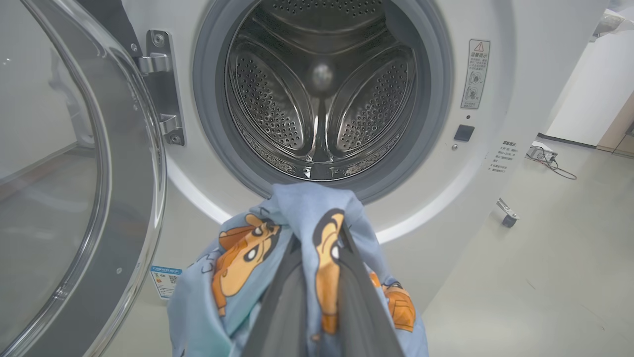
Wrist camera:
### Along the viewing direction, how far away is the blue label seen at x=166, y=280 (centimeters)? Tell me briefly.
The depth of the blue label seen at x=166, y=280 is 46 centimeters.

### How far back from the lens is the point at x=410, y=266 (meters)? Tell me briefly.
The point at x=410, y=266 lies at roughly 0.44 meters from the camera.

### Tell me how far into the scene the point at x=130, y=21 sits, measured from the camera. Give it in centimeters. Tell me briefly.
The z-distance from the camera to the point at x=130, y=21 is 23 centimeters.

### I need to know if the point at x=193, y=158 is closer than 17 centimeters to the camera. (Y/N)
N.

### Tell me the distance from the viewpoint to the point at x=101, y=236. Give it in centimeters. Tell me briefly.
The point at x=101, y=236 lies at roughly 21 centimeters from the camera.

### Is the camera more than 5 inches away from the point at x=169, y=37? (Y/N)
Y.

